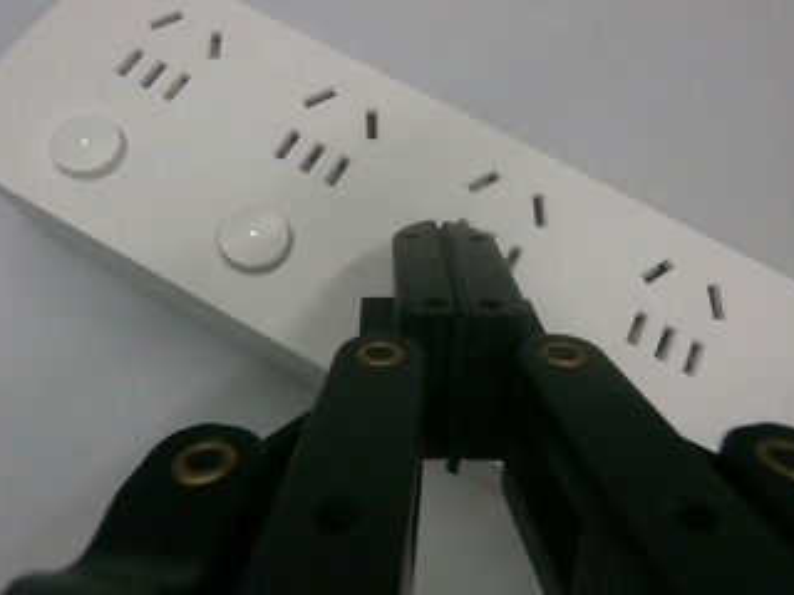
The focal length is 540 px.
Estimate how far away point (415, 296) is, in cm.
8.3
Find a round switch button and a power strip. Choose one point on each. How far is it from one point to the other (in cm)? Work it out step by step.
Round switch button: at (88, 147), depth ~ 11.3 cm
Power strip: at (219, 154), depth ~ 11.7 cm
Offset in the image plane ~ 2.7 cm
Depth offset = 11.7 - 11.3 = 0.4 cm
Total distance = sqrt(offset in the image plane**2 + depth offset**2) = sqrt(2.7**2 + 0.4**2) = 2.7 cm
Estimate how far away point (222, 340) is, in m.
0.14
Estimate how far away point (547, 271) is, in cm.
11.3
